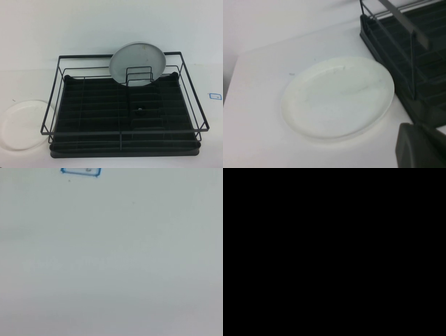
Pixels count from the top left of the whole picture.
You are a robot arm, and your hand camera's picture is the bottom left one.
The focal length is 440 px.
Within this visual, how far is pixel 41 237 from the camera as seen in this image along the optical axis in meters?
0.344

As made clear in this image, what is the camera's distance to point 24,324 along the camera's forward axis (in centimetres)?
28.8

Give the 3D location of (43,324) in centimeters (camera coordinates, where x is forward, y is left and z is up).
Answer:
(29.0, 4.5, -4.7)

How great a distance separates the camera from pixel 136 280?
1.066ft

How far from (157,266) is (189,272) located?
0.97 inches

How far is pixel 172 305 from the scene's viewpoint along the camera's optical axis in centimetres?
31.4

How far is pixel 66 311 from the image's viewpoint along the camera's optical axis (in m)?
0.299

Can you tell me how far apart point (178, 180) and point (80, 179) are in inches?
3.63

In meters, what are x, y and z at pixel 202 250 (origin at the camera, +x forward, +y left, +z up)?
(0.353, -0.072, 0.001)

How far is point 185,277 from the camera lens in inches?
13.06

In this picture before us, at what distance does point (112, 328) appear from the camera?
0.964 ft

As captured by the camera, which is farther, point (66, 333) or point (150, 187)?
point (150, 187)

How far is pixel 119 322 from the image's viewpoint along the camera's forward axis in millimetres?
298

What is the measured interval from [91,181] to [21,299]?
146 millimetres

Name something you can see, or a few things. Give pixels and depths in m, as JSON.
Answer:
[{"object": "small blue label", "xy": [80, 168], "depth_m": 0.413}]

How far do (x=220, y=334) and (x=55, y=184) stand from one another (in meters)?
0.192
